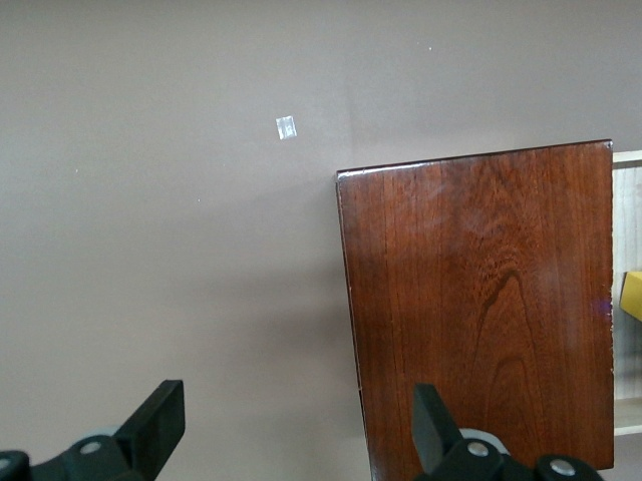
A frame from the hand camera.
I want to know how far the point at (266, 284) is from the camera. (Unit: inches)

I'd estimate 23.1 inches.

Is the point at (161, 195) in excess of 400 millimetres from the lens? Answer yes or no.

yes

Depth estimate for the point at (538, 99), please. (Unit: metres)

Depth: 0.549 metres.

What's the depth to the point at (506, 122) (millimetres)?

Roughly 553 millimetres from the viewpoint.

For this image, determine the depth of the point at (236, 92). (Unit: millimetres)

It's about 545 millimetres away.

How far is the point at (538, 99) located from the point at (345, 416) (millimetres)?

approx 558 millimetres

